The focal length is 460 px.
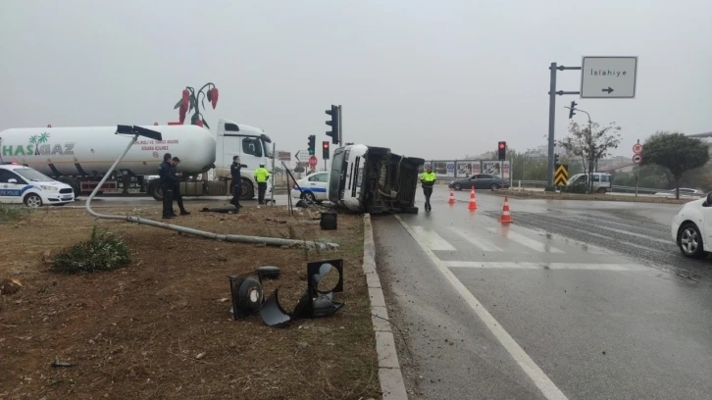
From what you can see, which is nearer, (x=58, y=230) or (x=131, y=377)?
(x=131, y=377)

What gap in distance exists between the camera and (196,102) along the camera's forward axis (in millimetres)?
38812

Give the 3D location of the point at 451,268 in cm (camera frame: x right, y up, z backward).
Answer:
(151, -108, -723)

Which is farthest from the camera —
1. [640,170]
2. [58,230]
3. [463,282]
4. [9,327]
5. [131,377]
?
[640,170]

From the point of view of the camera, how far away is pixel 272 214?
45.2ft

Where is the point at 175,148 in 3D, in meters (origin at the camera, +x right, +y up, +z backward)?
(-8.28, 2.35, -20.92)

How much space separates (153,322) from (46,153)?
72.3 ft

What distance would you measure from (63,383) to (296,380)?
1.46 m

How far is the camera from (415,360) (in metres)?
3.74

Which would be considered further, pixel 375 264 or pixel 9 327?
pixel 375 264

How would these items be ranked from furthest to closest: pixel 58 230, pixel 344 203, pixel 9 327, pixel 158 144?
pixel 158 144 → pixel 344 203 → pixel 58 230 → pixel 9 327

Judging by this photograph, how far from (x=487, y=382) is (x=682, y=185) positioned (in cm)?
5638

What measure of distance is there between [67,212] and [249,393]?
1374 cm

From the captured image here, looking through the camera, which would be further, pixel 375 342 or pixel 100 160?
pixel 100 160

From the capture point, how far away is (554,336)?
4355 mm

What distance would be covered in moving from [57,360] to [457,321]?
11.5 feet

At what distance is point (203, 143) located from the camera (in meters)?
21.3

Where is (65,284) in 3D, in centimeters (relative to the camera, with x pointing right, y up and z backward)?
(-317, -93, -499)

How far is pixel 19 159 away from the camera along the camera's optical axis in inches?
860

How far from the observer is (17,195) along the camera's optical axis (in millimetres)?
16531

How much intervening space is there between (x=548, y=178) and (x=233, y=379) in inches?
1191

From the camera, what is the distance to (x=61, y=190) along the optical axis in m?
17.1

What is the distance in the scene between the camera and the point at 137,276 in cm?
542
